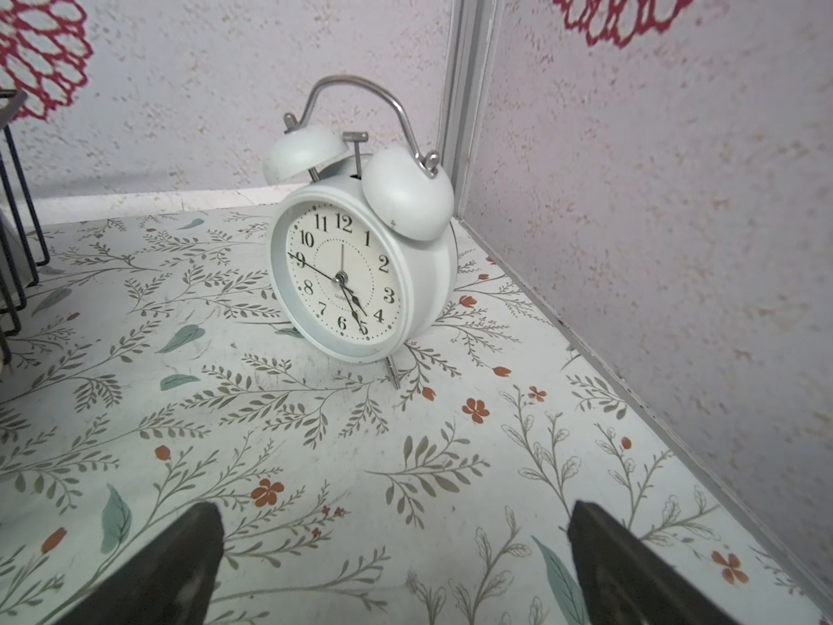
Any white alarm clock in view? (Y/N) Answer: Y
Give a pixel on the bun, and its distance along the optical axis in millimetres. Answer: I can't spot any bun.
